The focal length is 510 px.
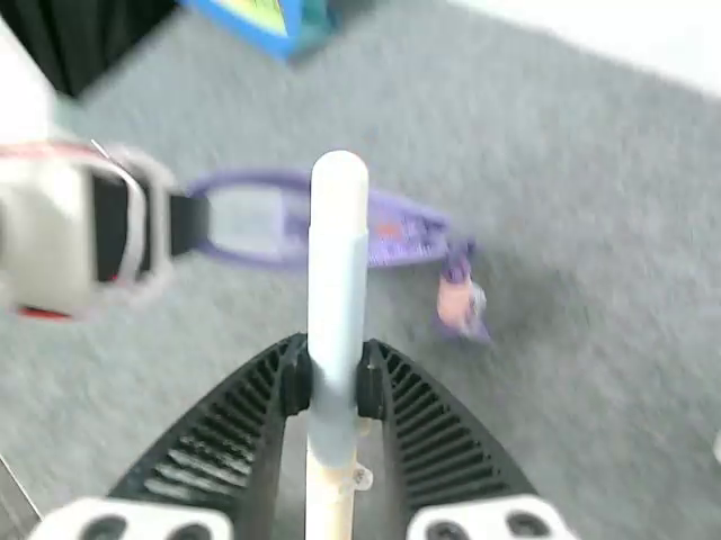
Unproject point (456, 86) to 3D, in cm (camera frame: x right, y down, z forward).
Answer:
(8.6, -18.4, 50.8)

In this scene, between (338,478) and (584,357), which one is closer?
(338,478)

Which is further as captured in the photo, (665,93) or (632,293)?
(665,93)

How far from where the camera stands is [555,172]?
0.433 meters

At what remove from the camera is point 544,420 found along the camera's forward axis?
0.343 meters

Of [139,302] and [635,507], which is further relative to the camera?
[139,302]

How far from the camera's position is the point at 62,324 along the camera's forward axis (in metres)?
0.474

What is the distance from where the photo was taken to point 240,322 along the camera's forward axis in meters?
0.433

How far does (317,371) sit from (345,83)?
47.8 cm

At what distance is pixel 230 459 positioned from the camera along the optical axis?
0.290 feet

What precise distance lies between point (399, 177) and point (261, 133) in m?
0.168

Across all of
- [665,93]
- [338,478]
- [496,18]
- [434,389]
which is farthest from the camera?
[496,18]

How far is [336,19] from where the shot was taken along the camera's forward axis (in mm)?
606

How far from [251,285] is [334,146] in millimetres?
163

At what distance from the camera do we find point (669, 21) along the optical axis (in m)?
0.401

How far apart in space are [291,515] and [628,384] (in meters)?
0.244

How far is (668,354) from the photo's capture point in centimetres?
34.4

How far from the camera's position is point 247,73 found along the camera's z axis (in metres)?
0.593

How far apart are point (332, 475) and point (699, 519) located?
27.5 centimetres

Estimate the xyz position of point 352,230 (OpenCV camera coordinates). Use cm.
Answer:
(-0.4, -0.9, 11.0)

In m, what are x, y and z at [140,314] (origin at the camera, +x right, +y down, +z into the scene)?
(-0.208, 0.040, 0.460)

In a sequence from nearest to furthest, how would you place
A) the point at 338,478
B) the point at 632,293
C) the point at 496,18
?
1. the point at 338,478
2. the point at 632,293
3. the point at 496,18

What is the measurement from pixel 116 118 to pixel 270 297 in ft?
1.121
